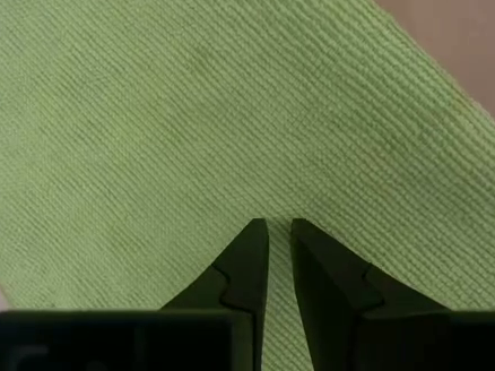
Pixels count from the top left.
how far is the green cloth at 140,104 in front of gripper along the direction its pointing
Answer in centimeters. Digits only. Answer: 2.8
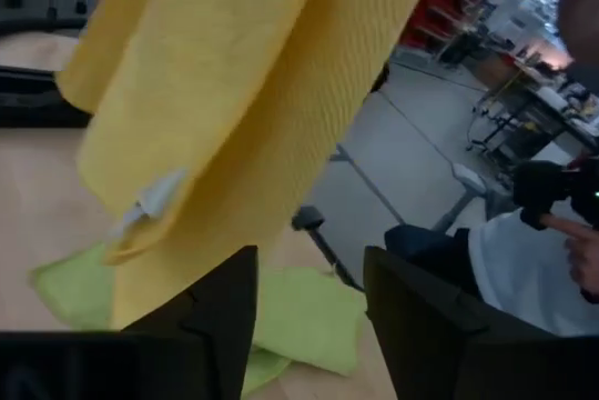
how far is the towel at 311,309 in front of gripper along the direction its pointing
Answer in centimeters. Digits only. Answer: 19.6
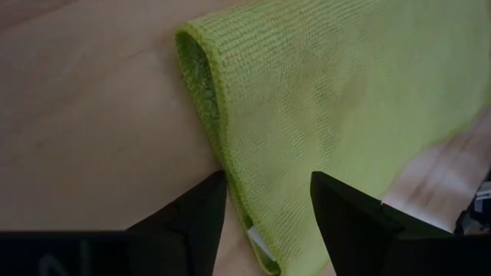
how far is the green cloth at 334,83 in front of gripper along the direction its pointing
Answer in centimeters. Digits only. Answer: 2.5
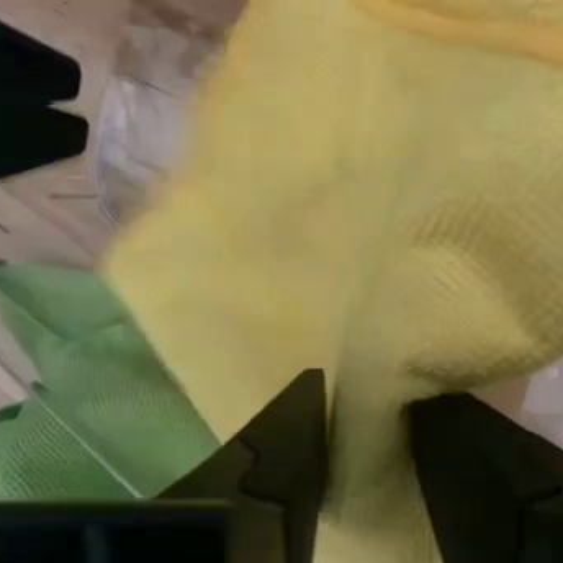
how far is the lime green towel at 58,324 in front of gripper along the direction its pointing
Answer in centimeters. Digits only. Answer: 11.9
